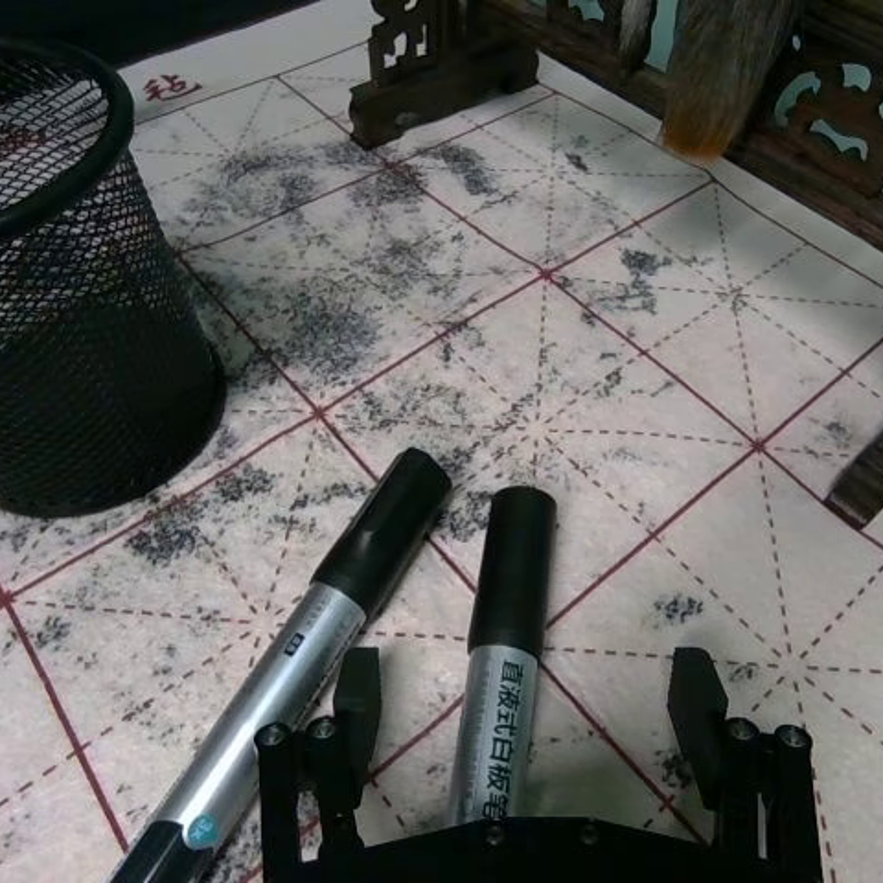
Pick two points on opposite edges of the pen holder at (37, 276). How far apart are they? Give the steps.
Physical size ~ 12.4 cm
Opposite edges: (68, 48), (68, 517)
Size in the image = 517 - 48 = 469 px
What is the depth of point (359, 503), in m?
0.214
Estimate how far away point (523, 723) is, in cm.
16.6
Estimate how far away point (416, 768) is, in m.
0.172
